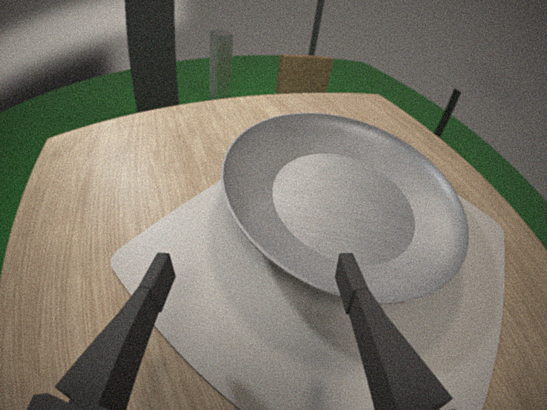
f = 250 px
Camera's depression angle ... 46°
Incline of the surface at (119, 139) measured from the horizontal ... 0°
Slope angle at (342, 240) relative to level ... 0°
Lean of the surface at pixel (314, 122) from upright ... 44°
